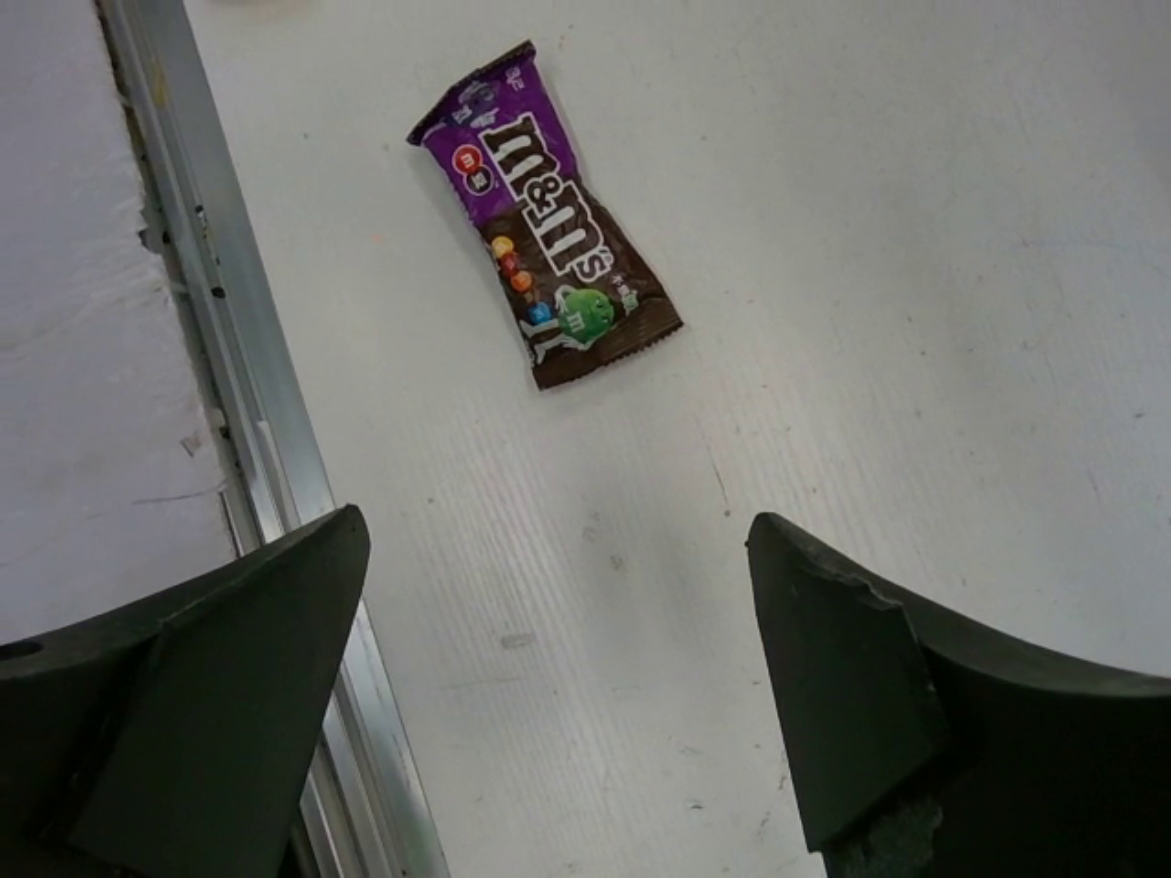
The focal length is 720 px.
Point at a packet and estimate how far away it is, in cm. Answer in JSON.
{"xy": [588, 300], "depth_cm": 27.8}
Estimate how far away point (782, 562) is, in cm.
12.7
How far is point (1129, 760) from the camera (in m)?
0.05
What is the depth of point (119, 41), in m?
0.33
